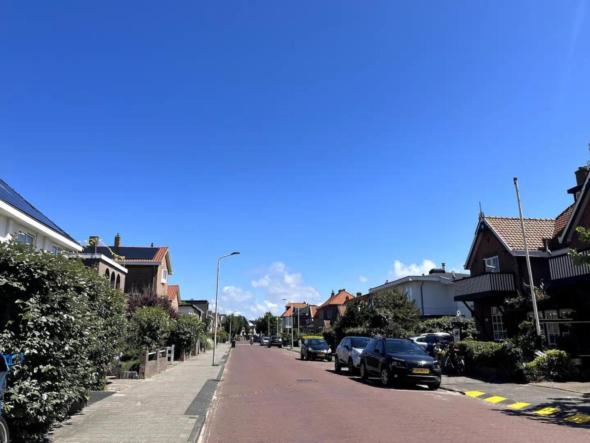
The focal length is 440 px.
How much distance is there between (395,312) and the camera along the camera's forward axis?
3111cm

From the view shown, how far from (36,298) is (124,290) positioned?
3294cm

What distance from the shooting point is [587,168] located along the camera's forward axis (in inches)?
870

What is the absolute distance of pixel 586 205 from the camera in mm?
19125

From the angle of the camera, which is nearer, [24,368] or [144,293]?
[24,368]

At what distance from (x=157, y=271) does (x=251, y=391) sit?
91.7 ft

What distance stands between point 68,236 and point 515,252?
73.2 feet

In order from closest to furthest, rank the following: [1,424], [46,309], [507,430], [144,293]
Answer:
[1,424] → [46,309] → [507,430] → [144,293]

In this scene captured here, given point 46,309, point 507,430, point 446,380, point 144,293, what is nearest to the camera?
point 46,309

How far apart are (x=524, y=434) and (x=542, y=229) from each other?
65.5 ft

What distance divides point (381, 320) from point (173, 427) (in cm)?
2439

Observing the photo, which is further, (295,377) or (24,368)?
(295,377)

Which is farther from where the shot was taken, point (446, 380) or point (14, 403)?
point (446, 380)

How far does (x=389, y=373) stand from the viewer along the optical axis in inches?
598

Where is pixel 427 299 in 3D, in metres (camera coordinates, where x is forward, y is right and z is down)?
(39.69, 11.99, 7.04)

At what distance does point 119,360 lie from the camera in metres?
18.3

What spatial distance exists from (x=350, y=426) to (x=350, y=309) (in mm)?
27331

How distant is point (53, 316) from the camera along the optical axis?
22.0 ft

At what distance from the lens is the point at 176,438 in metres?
7.57

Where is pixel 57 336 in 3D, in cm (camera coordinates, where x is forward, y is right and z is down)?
(677, -367, 177)

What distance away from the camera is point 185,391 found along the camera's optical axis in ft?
45.6

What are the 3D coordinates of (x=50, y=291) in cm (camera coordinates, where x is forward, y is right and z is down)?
(675, -378, 108)

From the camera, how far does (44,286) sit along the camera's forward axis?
22.0 ft
